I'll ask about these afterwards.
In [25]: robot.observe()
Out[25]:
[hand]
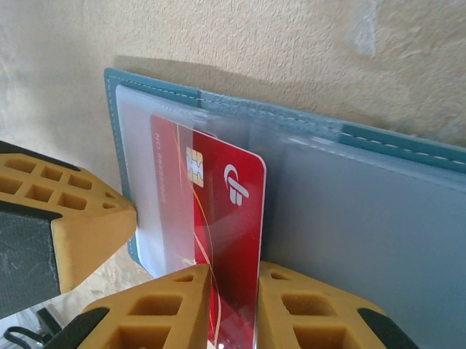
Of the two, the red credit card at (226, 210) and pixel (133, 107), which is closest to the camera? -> red credit card at (226, 210)
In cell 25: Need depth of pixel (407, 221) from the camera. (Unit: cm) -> 6
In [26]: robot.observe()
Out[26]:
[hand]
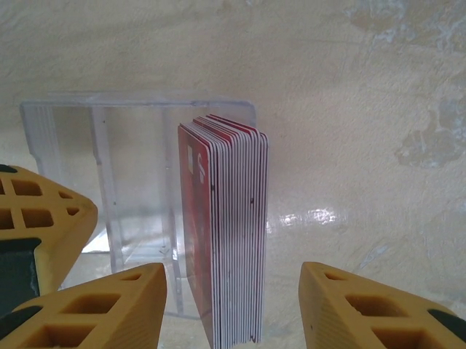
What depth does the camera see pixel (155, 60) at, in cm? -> 16
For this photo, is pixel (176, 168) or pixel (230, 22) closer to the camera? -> pixel (230, 22)
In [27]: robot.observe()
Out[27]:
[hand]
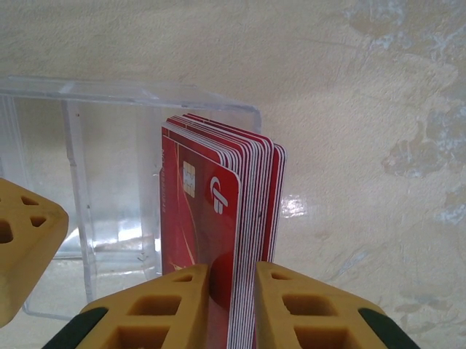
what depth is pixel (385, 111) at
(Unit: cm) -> 16
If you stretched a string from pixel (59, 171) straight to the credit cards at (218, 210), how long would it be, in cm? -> 12
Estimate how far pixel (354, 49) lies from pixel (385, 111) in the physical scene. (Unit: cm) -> 4
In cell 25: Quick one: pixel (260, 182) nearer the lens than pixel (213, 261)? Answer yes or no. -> yes
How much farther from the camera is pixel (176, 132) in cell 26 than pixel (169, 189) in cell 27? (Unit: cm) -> 5
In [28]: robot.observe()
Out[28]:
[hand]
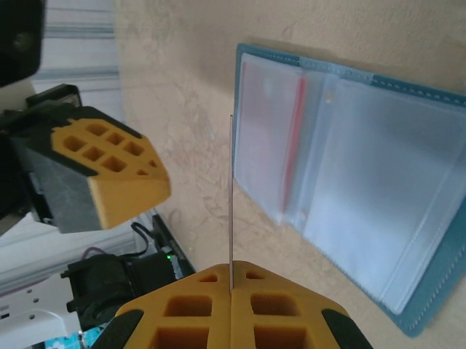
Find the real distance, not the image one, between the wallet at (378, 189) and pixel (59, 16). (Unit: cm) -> 55
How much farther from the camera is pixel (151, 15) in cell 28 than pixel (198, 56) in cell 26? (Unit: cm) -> 16
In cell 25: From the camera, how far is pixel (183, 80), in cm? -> 10
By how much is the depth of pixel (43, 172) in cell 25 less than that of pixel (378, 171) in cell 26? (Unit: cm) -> 5
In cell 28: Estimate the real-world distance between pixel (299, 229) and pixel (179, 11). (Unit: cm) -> 22
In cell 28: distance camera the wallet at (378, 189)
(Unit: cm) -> 13
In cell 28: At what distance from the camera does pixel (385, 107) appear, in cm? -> 12
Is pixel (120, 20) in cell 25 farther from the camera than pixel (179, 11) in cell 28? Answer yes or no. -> no
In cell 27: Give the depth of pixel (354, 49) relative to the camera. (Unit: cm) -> 15
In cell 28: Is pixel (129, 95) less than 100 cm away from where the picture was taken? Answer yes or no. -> yes
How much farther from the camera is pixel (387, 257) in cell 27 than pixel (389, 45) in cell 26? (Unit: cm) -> 4
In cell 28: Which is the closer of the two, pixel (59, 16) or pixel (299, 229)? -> pixel (299, 229)
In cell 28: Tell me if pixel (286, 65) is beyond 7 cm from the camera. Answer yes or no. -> yes
